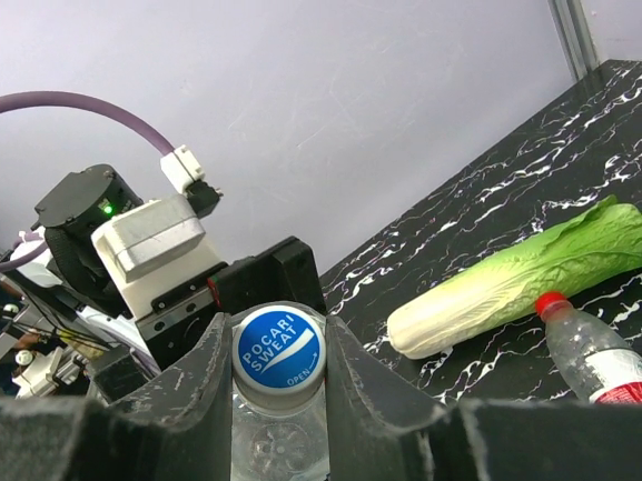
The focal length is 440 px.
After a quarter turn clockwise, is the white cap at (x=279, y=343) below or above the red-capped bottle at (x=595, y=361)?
above
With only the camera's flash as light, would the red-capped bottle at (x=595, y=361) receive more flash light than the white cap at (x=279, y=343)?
no
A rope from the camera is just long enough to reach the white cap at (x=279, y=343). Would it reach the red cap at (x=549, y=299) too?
no
